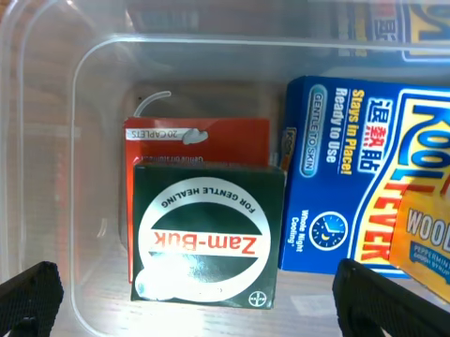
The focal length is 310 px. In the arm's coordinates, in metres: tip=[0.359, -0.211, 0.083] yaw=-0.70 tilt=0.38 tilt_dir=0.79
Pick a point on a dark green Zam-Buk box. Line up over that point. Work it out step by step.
Dark green Zam-Buk box: at (206, 232)
Going straight down, the gripper lands at: (185, 242)
Error right in the image ≈ 0.009 m
Error up in the image ≈ 0.005 m
Image right, in the arm's axes = (cos(yaw), sin(yaw)) = (cos(-0.70), sin(-0.70)) = (0.765, -0.644)
Image up, in the arm's axes = (-sin(yaw), cos(yaw)) = (0.644, 0.765)
Move = error right × image right + error up × image up = 0.009 × (0.765, -0.644) + 0.005 × (0.644, 0.765) = (0.010, -0.002) m
Goal = tip + move = (0.359, -0.211) + (0.010, -0.002) = (0.369, -0.213) m
Distance to move = √(0.010² + (-0.002)²) = 0.010 m
Lined up before the move (within 0.02 m)? 0.010 < 0.02, so yes
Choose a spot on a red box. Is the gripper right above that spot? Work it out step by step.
Red box: at (202, 136)
Going straight down, the gripper lands at: (185, 242)
Error right in the image ≈ 0.008 m
Error up in the image ≈ 0.046 m
Image right, in the arm's axes = (cos(yaw), sin(yaw)) = (cos(-0.70), sin(-0.70)) = (0.765, -0.644)
Image up, in the arm's axes = (-sin(yaw), cos(yaw)) = (0.644, 0.765)
Move = error right × image right + error up × image up = 0.008 × (0.765, -0.644) + 0.046 × (0.644, 0.765) = (0.036, 0.030) m
Goal = tip + move = (0.359, -0.211) + (0.036, 0.030) = (0.395, -0.181) m
Distance to move = √(0.036² + 0.030²) = 0.047 m
Lined up (within 0.02 m)? 0.047 ≥ 0.02, so no
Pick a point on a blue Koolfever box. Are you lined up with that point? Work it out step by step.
Blue Koolfever box: at (366, 188)
Going straight down, the gripper lands at: (185, 242)
Error right in the image ≈ 0.094 m
Error up in the image ≈ 0.020 m
Image right, in the arm's axes = (cos(yaw), sin(yaw)) = (cos(-0.70), sin(-0.70)) = (0.765, -0.644)
Image up, in the arm's axes = (-sin(yaw), cos(yaw)) = (0.644, 0.765)
Move = error right × image right + error up × image up = 0.094 × (0.765, -0.644) + 0.020 × (0.644, 0.765) = (0.085, -0.045) m
Goal = tip + move = (0.359, -0.211) + (0.085, -0.045) = (0.444, -0.256) m
Distance to move = √(0.085² + (-0.045)²) = 0.096 m
Lined up (within 0.02 m)? 0.096 ≥ 0.02, so no
